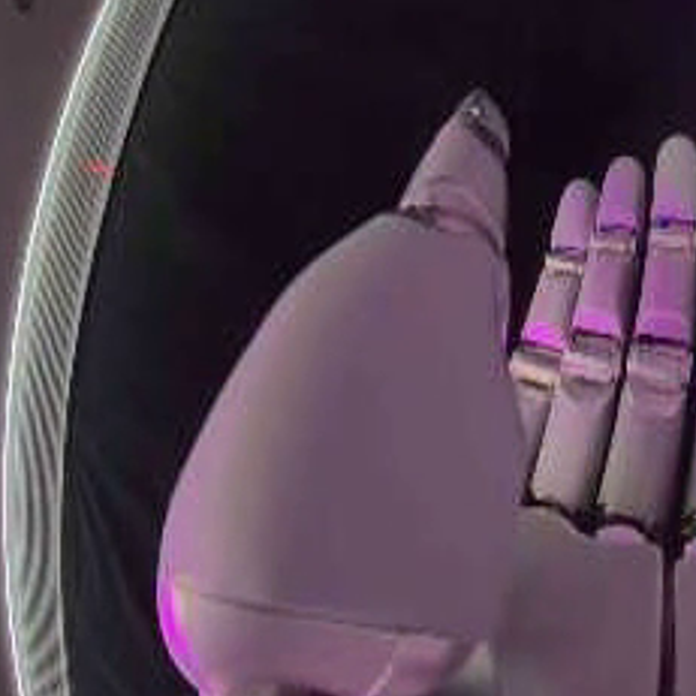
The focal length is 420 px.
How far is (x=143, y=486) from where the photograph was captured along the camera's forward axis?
2.768 feet

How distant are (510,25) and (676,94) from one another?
280 mm

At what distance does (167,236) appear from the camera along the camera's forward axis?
2.879 ft

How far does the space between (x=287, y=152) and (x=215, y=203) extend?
18.9 cm

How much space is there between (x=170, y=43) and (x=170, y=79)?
136 millimetres

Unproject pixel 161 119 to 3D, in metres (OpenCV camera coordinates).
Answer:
(-0.515, -0.454, 0.971)

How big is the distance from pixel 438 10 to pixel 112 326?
927mm

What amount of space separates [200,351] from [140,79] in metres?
0.77

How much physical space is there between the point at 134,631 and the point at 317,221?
2.814ft

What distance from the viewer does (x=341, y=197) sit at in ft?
2.13

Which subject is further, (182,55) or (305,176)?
(182,55)

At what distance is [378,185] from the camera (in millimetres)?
619

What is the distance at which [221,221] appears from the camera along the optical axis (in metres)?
0.79

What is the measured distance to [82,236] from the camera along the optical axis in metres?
1.03

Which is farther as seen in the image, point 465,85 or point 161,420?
point 161,420

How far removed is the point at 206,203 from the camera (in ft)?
2.69

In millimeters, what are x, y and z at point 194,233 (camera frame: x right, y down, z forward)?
(-327, -180, 828)

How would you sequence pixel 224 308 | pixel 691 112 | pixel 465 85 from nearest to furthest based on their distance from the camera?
pixel 691 112 < pixel 465 85 < pixel 224 308

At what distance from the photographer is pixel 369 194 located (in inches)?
24.58

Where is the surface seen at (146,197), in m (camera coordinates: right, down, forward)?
(-0.515, -0.277, 0.947)

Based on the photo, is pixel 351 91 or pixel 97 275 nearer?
pixel 351 91

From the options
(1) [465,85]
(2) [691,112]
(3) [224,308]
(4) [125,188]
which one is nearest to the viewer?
(2) [691,112]

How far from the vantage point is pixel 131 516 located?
86.1 centimetres
